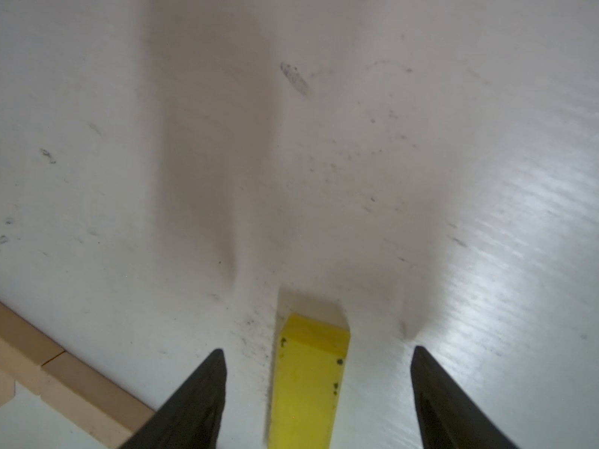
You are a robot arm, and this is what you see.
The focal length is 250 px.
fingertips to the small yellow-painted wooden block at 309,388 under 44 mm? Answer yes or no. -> yes
